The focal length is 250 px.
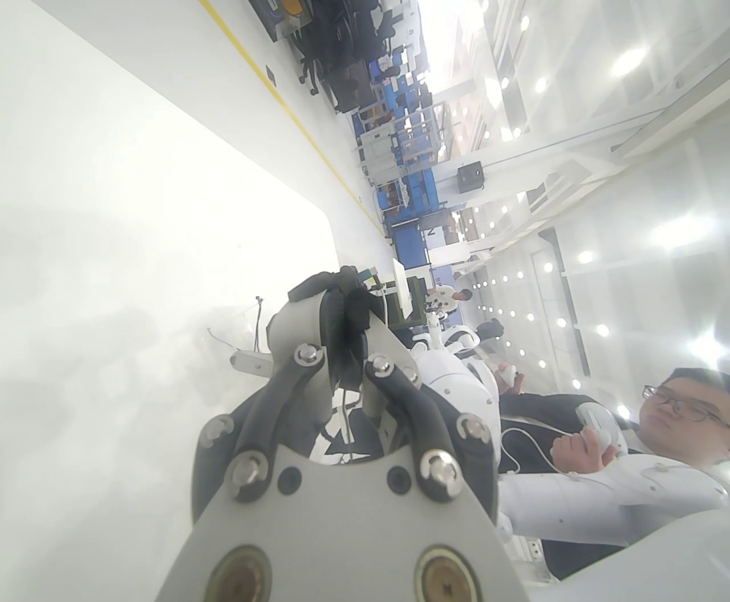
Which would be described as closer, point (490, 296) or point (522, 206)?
point (522, 206)

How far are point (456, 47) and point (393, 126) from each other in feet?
6.599

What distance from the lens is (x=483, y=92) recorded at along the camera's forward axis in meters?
5.256

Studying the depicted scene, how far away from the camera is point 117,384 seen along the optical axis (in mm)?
220

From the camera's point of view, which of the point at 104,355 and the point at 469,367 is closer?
the point at 104,355

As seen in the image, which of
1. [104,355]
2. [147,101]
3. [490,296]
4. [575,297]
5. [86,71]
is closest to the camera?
[104,355]

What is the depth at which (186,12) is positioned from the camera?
136.3 centimetres

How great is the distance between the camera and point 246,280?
410mm

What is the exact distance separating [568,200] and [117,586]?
721.0 cm

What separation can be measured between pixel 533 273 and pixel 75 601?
738.7cm

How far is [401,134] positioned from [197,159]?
5.824 meters

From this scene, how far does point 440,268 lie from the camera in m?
6.318

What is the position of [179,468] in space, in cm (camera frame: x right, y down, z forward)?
(-17.0, 16.8, 25.2)

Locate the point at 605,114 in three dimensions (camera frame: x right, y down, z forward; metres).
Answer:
(4.410, -3.190, 4.400)

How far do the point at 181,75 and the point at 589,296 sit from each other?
6848mm

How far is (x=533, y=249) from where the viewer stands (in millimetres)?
6005

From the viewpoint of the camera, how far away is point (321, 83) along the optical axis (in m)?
3.590

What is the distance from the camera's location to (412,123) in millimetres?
5117

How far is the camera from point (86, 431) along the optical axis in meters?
0.195

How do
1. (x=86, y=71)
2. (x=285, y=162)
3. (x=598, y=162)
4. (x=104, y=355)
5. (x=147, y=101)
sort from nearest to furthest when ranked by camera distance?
(x=104, y=355) < (x=86, y=71) < (x=147, y=101) < (x=285, y=162) < (x=598, y=162)

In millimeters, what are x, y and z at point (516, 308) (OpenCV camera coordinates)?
(4136, 221, 6340)

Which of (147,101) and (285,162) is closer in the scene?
(147,101)

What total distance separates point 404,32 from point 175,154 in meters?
4.667
